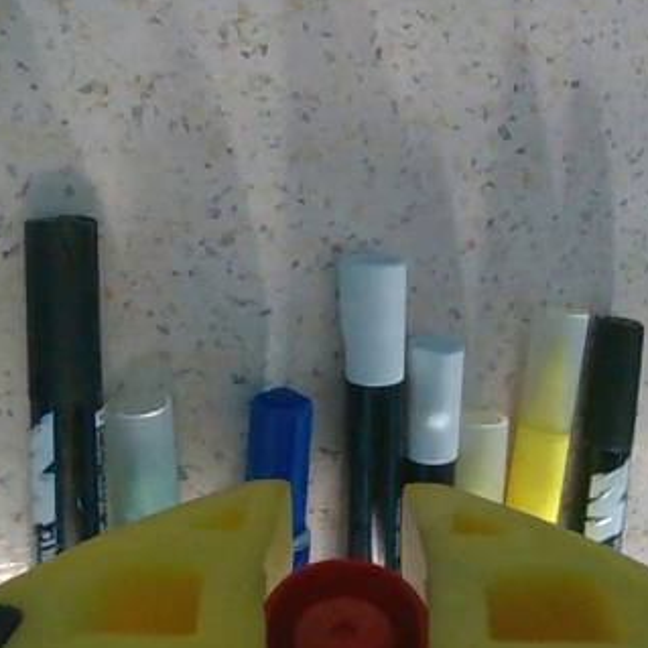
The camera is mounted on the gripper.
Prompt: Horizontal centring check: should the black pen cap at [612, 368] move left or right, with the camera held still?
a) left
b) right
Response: a)

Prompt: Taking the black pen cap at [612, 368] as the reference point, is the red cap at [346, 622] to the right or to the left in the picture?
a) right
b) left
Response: b)

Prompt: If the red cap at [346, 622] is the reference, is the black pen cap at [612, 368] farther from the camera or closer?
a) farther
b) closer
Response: a)

